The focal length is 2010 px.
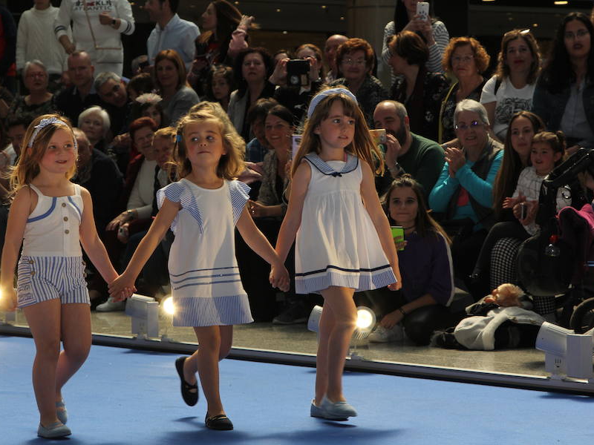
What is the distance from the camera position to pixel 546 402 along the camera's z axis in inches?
352

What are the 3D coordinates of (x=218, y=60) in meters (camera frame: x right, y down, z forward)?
(-0.70, -1.45, 17.92)

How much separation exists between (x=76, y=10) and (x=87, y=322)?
469 inches

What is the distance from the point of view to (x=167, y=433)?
25.9 ft

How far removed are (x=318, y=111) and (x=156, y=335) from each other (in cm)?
372

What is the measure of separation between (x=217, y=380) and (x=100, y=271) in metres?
0.71

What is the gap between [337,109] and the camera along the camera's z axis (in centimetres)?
852

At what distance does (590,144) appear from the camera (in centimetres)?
1297

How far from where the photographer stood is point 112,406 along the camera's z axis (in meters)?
8.88

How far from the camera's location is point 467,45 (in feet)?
47.8

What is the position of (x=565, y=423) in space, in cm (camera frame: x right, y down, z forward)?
(109, 81, 813)

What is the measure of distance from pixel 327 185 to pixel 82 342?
1242mm

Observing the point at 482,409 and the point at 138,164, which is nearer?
the point at 482,409

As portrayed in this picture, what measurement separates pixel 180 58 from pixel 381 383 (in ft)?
25.7

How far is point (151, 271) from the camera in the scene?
14.5 m

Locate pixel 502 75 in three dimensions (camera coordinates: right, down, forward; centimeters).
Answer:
(146, -105, 1430)

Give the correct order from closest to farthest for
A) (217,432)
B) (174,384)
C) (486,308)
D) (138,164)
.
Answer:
(217,432), (174,384), (486,308), (138,164)

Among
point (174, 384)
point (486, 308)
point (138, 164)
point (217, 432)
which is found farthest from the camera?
point (138, 164)

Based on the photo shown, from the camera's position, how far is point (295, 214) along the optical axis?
8.53 metres

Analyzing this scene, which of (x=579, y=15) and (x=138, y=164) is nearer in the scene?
(x=579, y=15)

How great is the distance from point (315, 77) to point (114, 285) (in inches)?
300

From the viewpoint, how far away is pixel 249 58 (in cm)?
1612
